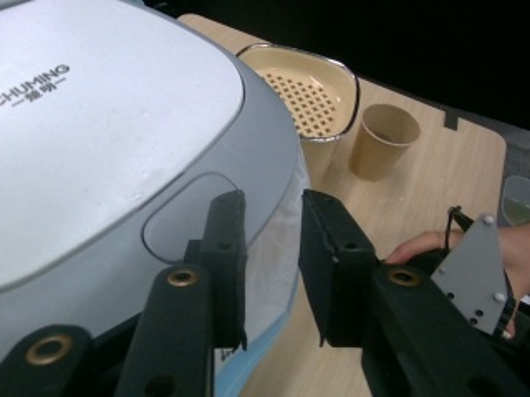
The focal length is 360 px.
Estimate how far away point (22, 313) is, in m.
0.11
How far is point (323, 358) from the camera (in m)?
0.34
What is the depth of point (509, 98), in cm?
137.8
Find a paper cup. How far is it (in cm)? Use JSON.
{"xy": [388, 131], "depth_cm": 46.1}
